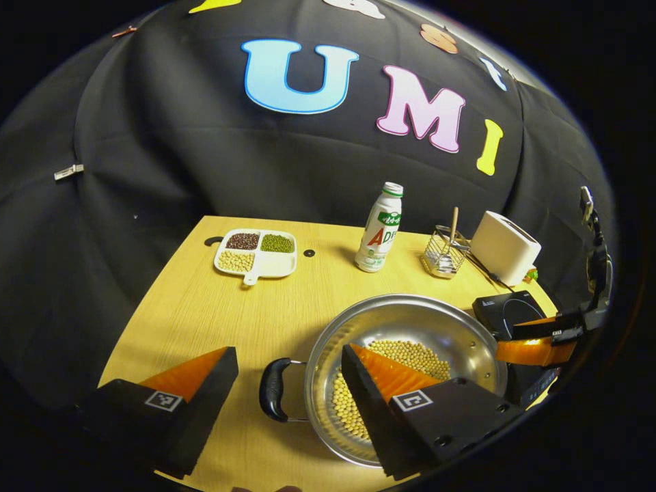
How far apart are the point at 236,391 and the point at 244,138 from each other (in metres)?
0.61

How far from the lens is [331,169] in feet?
1.99

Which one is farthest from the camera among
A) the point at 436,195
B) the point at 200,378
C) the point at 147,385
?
the point at 436,195

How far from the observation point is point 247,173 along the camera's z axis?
0.54m

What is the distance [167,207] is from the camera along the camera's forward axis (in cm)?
49.9

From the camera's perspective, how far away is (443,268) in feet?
1.54

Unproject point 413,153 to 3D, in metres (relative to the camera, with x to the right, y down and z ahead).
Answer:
(0.299, -0.346, 0.637)

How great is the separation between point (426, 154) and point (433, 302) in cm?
60.3

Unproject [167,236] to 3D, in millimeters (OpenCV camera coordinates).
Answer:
(-486, -38, 539)

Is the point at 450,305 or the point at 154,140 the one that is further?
the point at 154,140

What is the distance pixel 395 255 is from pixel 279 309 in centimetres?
34.4

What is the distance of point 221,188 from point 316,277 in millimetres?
383

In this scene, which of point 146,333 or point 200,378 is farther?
point 146,333

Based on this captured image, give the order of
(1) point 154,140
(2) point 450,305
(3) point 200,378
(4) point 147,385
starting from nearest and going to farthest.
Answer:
(4) point 147,385
(3) point 200,378
(2) point 450,305
(1) point 154,140

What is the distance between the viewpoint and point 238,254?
1.297 feet

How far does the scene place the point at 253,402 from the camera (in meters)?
0.18

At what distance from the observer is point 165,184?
0.46m

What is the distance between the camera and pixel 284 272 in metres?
0.38

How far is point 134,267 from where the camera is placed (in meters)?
0.52

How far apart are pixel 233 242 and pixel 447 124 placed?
83.1cm

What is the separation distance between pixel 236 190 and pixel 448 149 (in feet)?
2.47

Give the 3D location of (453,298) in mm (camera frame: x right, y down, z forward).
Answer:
(287, 129, 420)

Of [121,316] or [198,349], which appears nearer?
[198,349]
